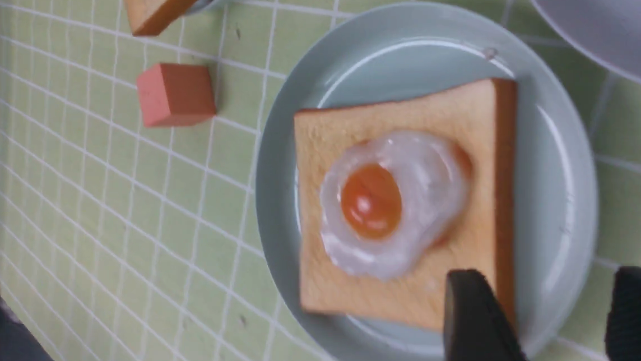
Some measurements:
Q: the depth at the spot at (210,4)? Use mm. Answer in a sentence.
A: Its depth is about 317 mm.
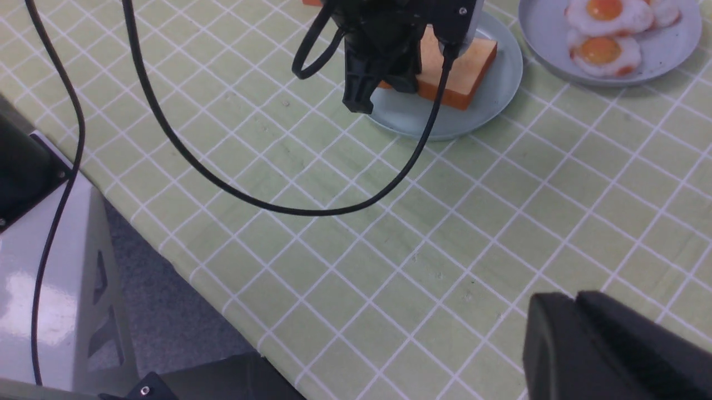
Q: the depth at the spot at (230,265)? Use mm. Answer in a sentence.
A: Its depth is about 479 mm.
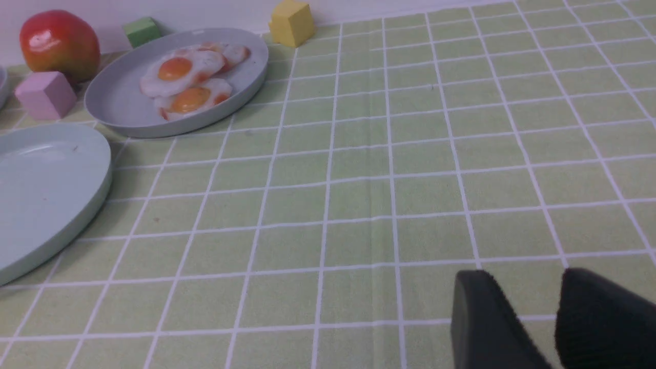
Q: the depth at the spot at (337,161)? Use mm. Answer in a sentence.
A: Its depth is about 364 mm.
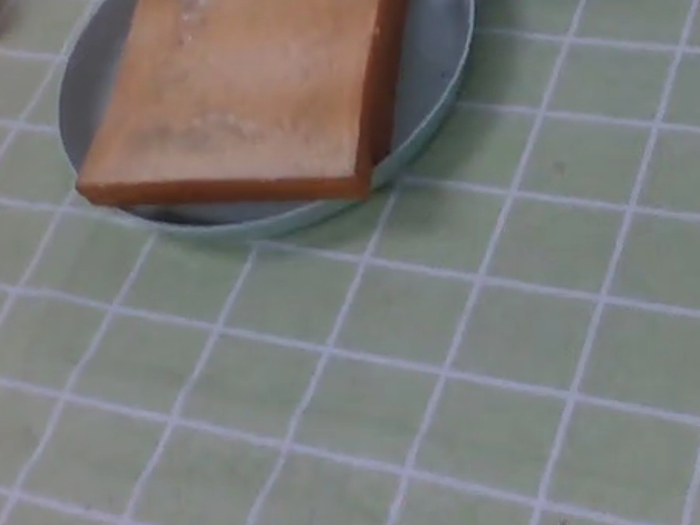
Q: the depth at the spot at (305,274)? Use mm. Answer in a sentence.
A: Its depth is about 545 mm.
